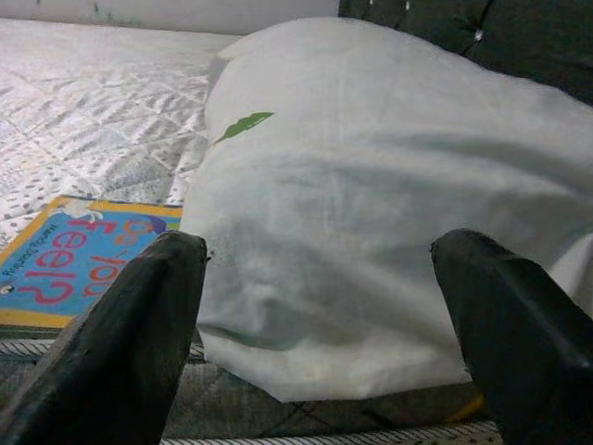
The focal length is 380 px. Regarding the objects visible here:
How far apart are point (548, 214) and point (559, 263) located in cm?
3.4

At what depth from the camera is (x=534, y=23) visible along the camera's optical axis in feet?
1.238

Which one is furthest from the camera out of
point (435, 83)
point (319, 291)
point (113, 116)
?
point (113, 116)

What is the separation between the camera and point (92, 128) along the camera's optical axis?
56.3 cm

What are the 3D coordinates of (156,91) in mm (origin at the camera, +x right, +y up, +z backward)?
(-272, 248, -728)

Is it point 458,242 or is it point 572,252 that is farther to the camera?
point 572,252

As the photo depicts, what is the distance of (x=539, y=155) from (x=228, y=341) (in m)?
0.217

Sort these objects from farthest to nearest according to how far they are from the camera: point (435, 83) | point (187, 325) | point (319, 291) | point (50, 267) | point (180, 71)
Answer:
point (180, 71) > point (50, 267) > point (435, 83) > point (319, 291) > point (187, 325)

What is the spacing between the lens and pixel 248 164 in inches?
9.42

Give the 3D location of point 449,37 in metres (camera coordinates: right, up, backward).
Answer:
(0.219, 0.262, -0.541)

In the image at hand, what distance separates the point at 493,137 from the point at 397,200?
0.230 ft

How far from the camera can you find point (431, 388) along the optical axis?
261mm

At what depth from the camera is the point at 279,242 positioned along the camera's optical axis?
8.84 inches

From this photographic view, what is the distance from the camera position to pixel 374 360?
23.1 cm

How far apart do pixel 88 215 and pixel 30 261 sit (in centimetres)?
7.5

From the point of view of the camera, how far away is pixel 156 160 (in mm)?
494

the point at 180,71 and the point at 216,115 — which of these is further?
the point at 180,71

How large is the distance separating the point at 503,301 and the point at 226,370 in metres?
0.201

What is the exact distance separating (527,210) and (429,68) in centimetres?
13.8

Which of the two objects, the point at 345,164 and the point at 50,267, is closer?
the point at 345,164

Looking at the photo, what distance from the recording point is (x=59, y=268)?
0.313 meters

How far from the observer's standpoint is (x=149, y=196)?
1.398 ft

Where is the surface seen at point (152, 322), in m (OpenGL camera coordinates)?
(-0.025, -0.018, -0.066)
